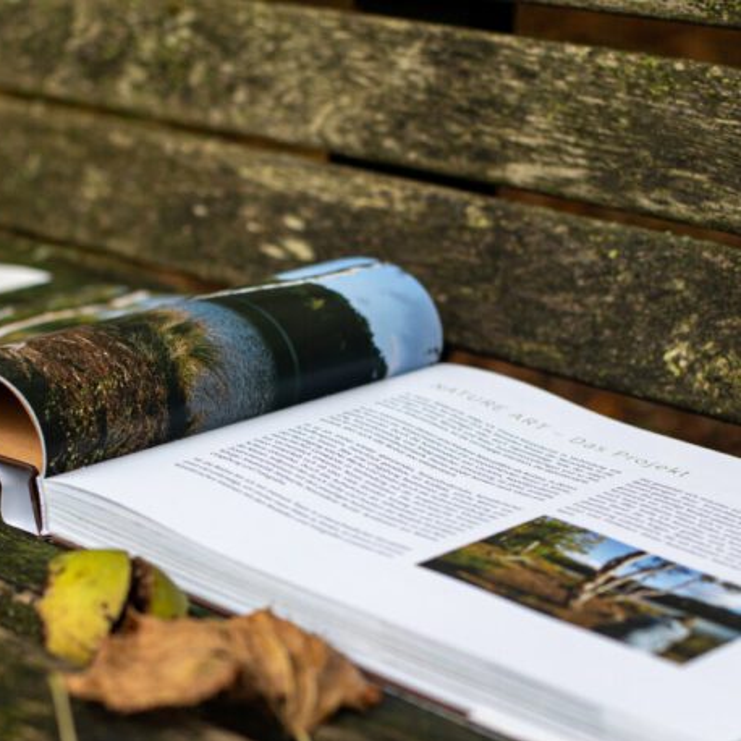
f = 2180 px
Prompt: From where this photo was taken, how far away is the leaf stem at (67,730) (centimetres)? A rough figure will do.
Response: 55 centimetres

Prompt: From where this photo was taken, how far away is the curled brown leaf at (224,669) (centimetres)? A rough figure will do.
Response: 56 centimetres

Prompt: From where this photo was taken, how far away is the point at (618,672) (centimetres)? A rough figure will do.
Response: 56 centimetres

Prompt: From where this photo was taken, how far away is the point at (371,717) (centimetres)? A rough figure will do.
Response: 57 centimetres

